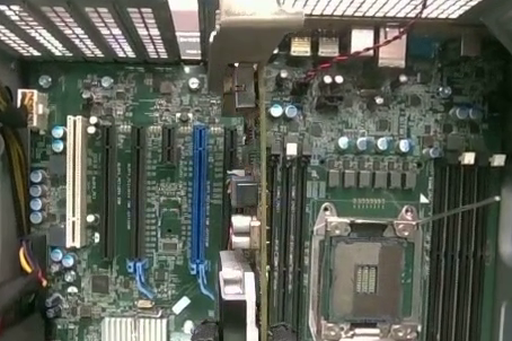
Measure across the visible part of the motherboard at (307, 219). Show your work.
Physical size ≈ 31.9 cm
Endpoints: (31, 219), (496, 219)
Size in the image = 496 - 31 = 465 px
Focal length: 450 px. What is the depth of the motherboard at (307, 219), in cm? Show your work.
Distance from the camera = focal length × physical size / size in the image = 450 × 31.9 / 465 = 30.9 cm
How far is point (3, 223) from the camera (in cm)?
28.3
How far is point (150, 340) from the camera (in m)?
0.303
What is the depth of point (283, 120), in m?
0.302
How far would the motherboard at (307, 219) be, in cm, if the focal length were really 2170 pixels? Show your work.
Distance from the camera = focal length × physical size / size in the image = 2170 × 31.9 / 465 = 148.9 cm
